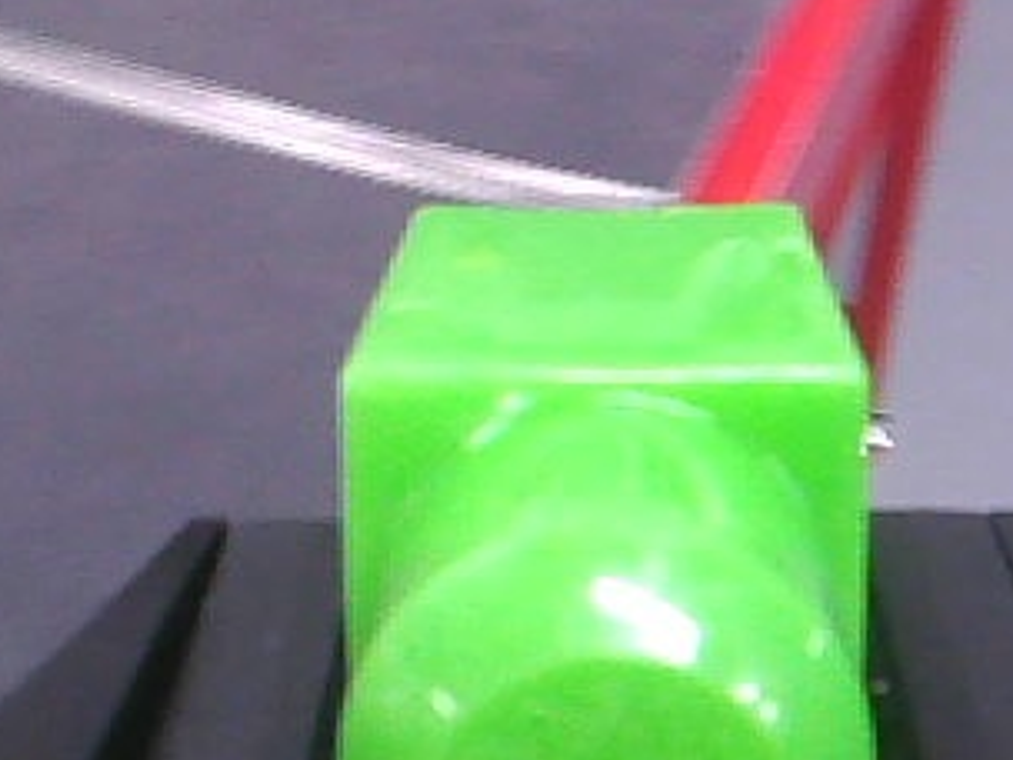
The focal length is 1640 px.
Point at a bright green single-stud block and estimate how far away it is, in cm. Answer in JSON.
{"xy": [611, 748], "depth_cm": 8.6}
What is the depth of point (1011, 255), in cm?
180.3
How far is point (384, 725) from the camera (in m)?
0.090
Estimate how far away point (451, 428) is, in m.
0.100
